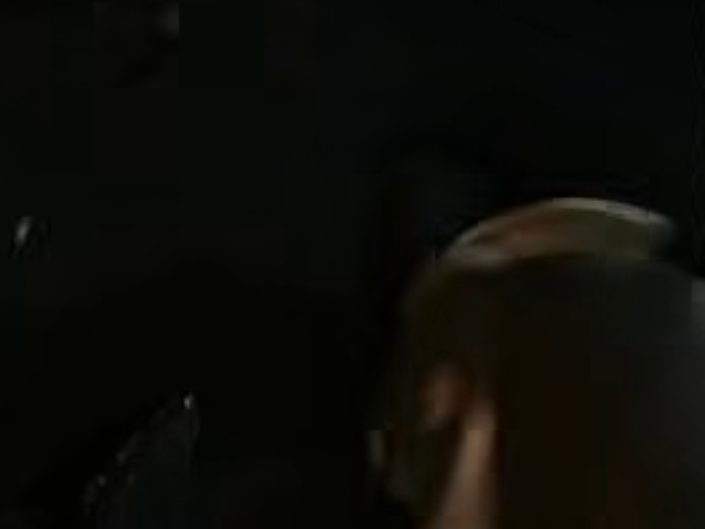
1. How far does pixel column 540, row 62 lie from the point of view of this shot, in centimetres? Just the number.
61.2
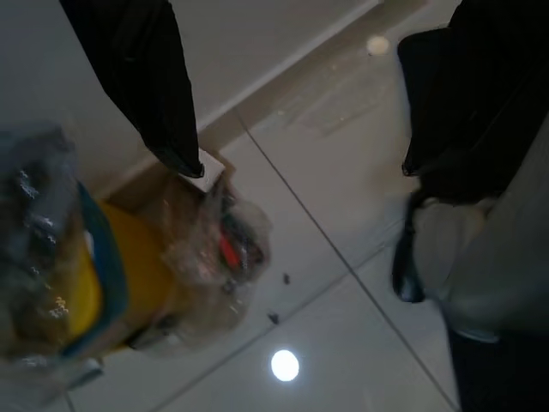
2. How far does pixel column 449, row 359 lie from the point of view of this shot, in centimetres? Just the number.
59.4
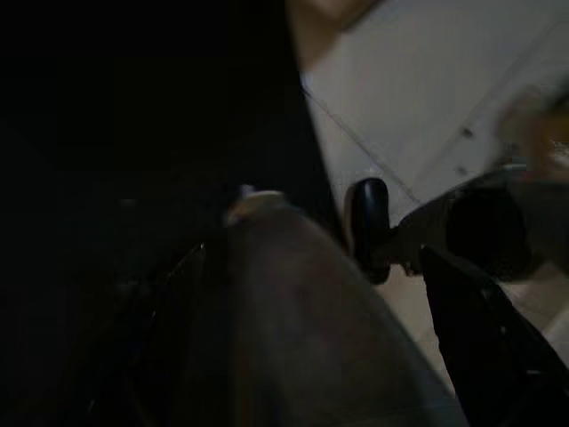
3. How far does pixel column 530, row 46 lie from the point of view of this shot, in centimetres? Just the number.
69.8
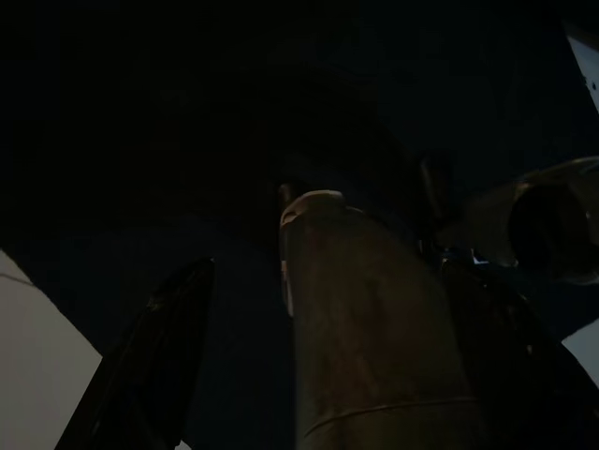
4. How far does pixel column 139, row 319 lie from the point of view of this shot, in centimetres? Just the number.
8.0
